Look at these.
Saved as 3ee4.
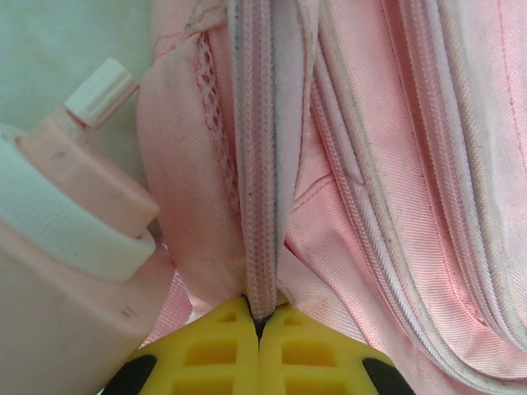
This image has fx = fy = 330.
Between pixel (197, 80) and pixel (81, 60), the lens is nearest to pixel (197, 80).
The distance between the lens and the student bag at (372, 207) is 0.114 meters.
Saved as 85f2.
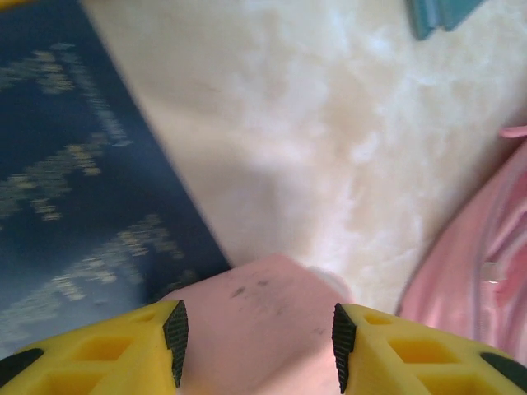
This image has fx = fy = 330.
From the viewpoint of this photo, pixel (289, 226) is 0.169 meters away.
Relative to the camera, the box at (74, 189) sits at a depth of 0.101 meters.
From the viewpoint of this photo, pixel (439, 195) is 0.244 meters away.
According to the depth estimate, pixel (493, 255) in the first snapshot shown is 0.123 meters from the camera.
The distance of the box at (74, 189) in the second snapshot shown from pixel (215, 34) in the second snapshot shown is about 0.079 meters.
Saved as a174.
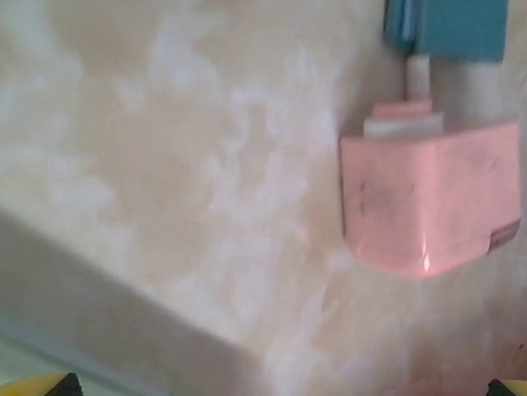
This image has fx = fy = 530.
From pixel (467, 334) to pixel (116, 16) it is 0.286 meters.
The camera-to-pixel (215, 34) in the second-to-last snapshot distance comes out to 0.127 meters.
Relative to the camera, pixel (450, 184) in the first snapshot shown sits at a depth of 0.120 meters.
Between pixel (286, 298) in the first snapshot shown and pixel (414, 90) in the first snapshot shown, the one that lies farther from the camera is pixel (414, 90) in the first snapshot shown.
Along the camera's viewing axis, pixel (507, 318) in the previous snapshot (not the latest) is 0.228 meters out.
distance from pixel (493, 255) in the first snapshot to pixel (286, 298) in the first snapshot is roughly 0.085 meters
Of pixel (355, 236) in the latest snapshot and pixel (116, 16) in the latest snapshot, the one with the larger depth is pixel (355, 236) in the latest snapshot.
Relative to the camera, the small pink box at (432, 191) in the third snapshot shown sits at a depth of 0.218 meters.
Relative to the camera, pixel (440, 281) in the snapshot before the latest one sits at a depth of 0.229 meters.
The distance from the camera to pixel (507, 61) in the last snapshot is 0.329 meters.
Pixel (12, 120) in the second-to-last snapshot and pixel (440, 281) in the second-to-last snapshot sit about 0.256 meters from each other.
